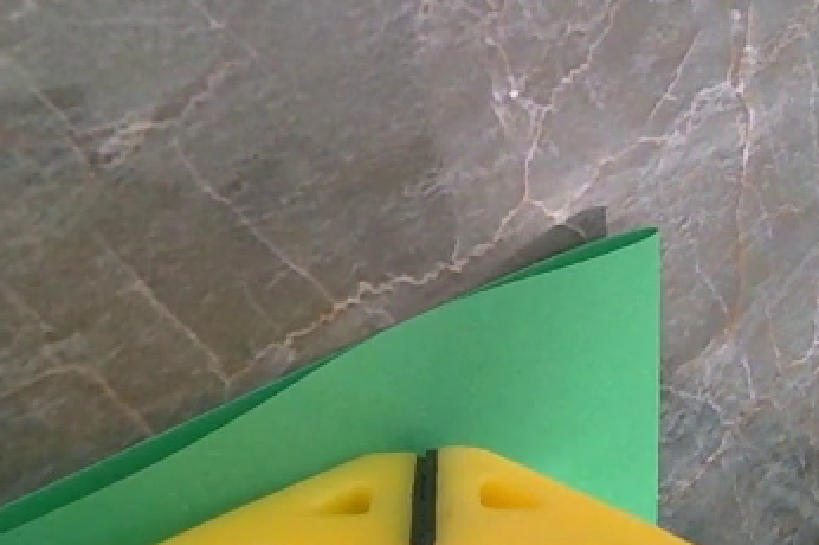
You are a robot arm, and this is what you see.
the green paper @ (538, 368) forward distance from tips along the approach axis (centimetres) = 0.7
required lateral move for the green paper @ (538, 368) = right
